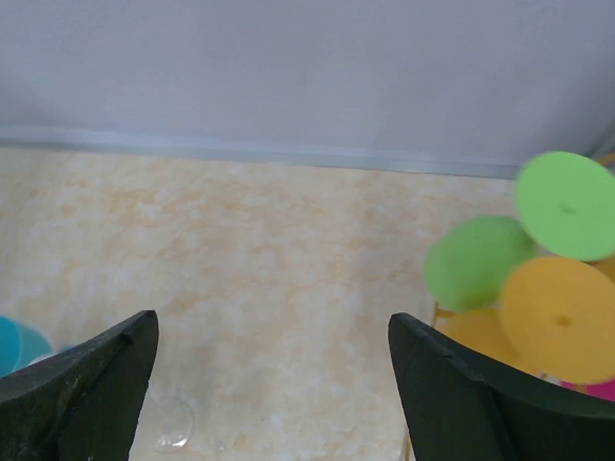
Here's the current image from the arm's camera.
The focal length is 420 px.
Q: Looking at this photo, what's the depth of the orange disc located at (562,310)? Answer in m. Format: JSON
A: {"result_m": 0.242}
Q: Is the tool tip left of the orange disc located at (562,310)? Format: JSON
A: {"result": true}
